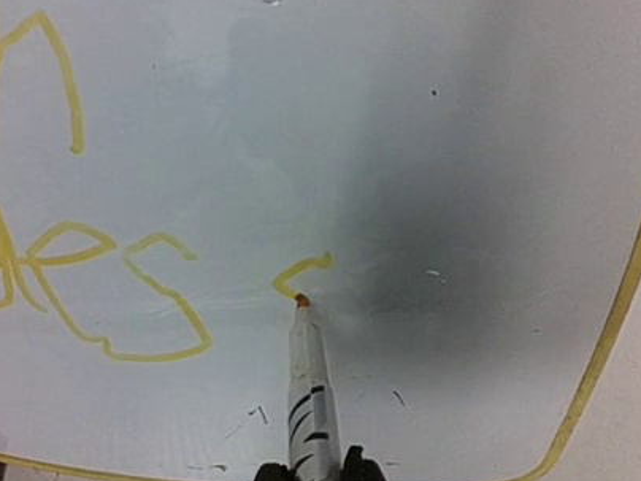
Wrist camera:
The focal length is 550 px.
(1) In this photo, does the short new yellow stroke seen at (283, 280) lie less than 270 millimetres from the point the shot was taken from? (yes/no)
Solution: Yes
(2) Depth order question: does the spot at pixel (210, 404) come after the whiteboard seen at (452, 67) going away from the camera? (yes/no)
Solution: Yes
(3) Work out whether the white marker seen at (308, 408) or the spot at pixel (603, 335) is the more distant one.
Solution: The spot at pixel (603, 335)
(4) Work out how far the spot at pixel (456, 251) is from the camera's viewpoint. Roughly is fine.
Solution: 146 millimetres
